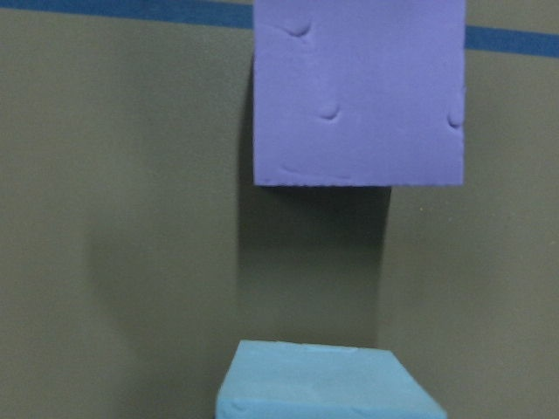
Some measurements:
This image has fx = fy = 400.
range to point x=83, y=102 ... 17 cm
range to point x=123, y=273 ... 17 cm
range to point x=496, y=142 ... 18 cm
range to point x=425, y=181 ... 12 cm
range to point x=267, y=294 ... 18 cm
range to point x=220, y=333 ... 18 cm
